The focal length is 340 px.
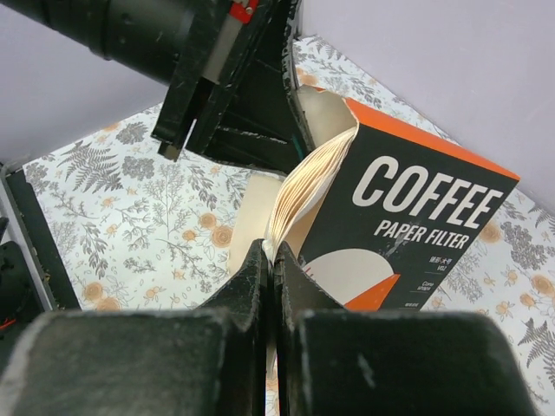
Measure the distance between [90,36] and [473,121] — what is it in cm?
64.5

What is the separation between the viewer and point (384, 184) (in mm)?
175

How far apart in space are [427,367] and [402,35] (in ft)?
2.401

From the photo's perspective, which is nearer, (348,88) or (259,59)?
(259,59)

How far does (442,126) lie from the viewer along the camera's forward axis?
2.201 feet

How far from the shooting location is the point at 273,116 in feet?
0.610

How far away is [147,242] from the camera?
0.551 meters

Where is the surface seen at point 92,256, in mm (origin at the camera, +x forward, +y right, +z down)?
(539, -293, 76)

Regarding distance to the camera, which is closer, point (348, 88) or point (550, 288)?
point (550, 288)

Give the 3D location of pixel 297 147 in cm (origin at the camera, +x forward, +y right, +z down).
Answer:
(20.2, 1.2, -3.7)

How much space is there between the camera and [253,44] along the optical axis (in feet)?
0.463

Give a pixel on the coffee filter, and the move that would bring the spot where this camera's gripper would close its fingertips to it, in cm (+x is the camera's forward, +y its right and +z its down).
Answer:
(303, 191), offset (-0.6, 1.4, -2.5)

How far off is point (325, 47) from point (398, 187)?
737mm

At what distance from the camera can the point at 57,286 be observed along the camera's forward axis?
519 millimetres

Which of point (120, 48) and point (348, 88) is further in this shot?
point (348, 88)

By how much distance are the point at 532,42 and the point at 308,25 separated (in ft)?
1.675

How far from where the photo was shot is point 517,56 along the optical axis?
498mm

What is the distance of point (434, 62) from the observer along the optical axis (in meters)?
0.612
